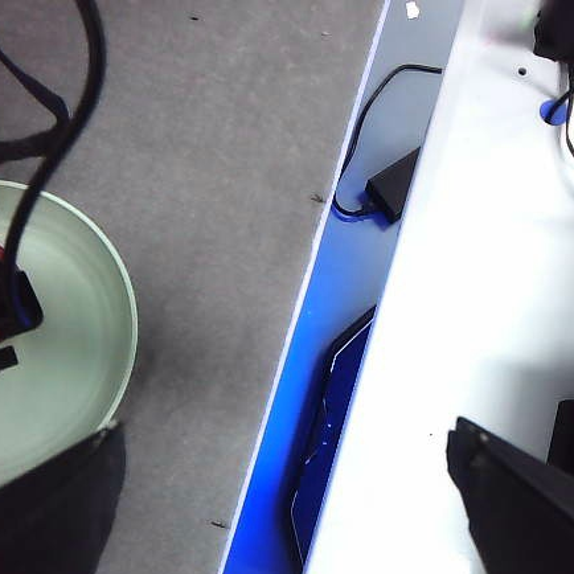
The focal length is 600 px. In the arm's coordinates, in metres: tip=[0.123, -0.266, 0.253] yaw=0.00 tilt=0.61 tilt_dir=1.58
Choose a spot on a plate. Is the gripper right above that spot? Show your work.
Plate: at (81, 306)
Where the gripper would land: (295, 459)
Error right in the picture ~ -0.135 m
Error up in the picture ~ 0.096 m
Picture right, in the arm's axes = (cos(yaw), sin(yaw)) = (cos(0.00), sin(0.00)) = (1.000, 0.000)
Picture up, in the arm's axes = (-sin(yaw), cos(yaw)) = (0.000, 1.000)
Move = error right * picture right + error up * picture up = -0.135 * (1.000, 0.000) + 0.096 * (0.000, 1.000) = (-0.135, 0.096) m
Target = tip + move = (0.123, -0.266) + (-0.135, 0.096) = (-0.012, -0.170) m
Length of the move = sqrt((-0.135)**2 + 0.096**2) = 0.166 m
Lined up (within 0.02 m)? 0.166 >= 0.02, so no
